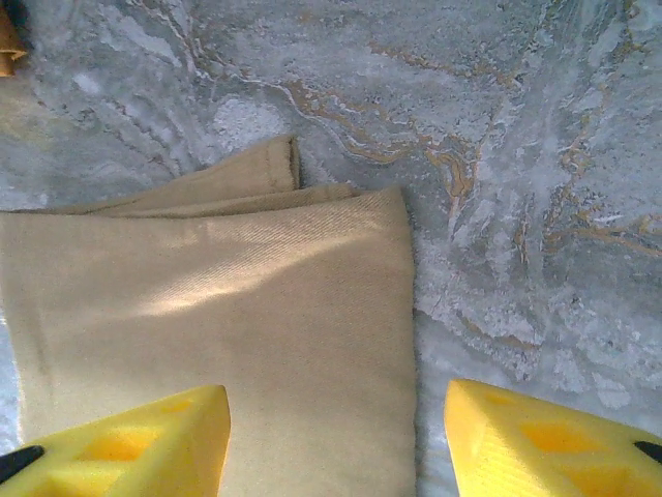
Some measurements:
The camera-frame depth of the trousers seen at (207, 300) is 0.24 meters.
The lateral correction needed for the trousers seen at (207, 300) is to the left.
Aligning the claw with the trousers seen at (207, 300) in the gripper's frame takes 0.07 meters to the left and 0.06 meters down.
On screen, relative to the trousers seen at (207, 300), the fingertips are lower.
